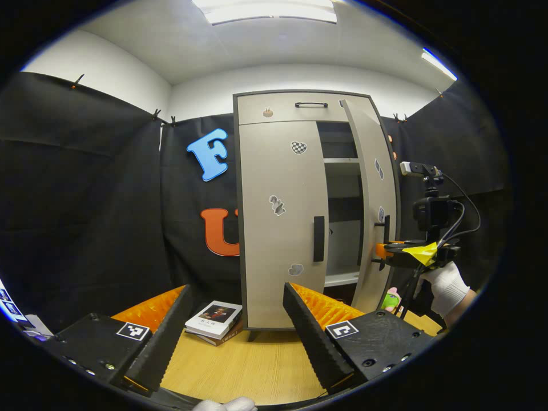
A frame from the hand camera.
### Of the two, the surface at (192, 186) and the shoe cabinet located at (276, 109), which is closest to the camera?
the shoe cabinet located at (276, 109)

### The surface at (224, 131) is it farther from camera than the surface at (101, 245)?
yes

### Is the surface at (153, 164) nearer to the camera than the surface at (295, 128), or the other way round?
the surface at (295, 128)

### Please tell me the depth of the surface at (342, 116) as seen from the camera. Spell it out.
twenty-one inches

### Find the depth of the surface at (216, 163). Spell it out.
forty inches

